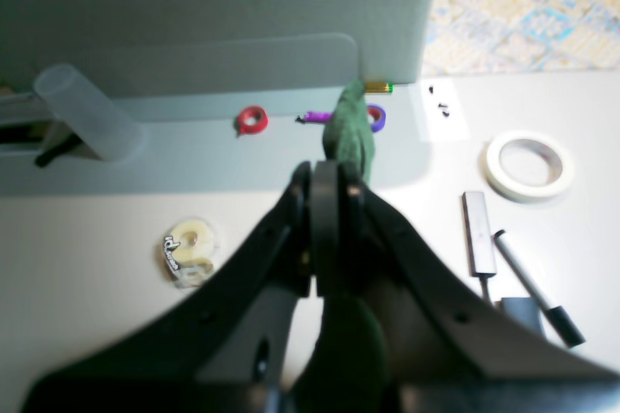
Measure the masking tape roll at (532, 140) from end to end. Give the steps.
True size ~ 12.4 cm
Edges: (484, 166), (573, 166)
Size in pixels = 573 - 484 = 89 px
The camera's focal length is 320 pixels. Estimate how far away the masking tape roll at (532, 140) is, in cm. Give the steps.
Distance = focal length * true size / size in pixels = 320 * 12.4 / 89 = 44.6 cm
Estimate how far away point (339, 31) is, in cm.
48.7
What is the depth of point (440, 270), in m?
0.070
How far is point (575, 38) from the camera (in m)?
0.606
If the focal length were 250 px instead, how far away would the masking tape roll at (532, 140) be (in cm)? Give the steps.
Distance = focal length * true size / size in pixels = 250 * 12.4 / 89 = 34.8 cm
